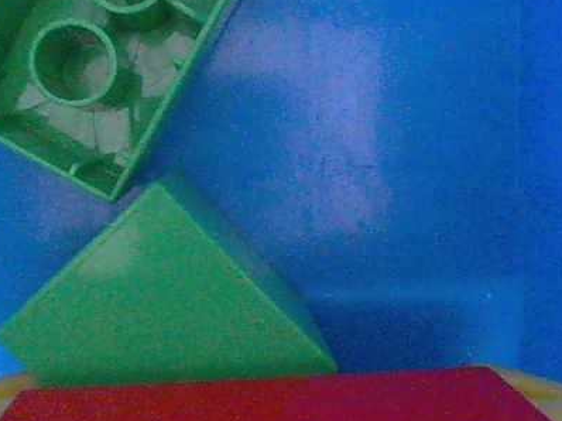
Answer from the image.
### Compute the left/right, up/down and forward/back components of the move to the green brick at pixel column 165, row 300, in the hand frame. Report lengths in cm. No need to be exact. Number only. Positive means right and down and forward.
-1, -2, 0

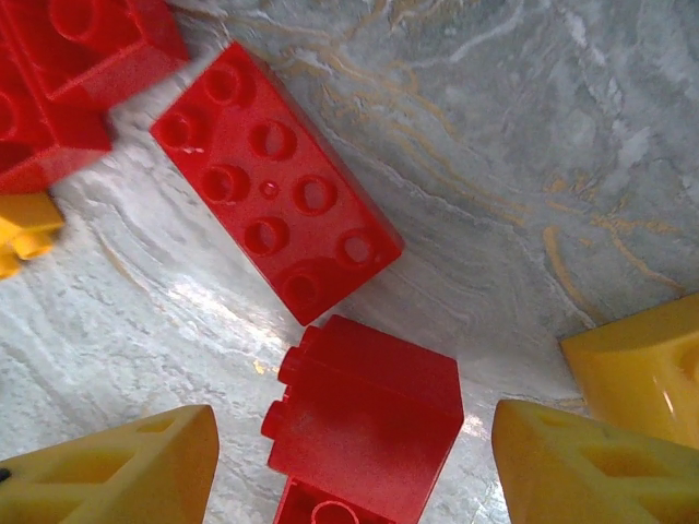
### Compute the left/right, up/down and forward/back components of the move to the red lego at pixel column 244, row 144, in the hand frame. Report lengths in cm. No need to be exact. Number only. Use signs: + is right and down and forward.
-3, -5, 3

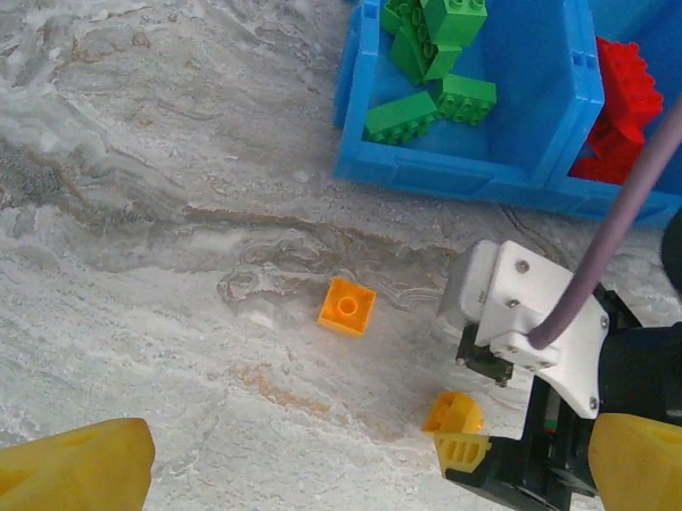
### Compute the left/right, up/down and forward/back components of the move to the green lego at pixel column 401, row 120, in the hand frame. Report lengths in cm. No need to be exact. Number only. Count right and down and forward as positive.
2, -3, 29

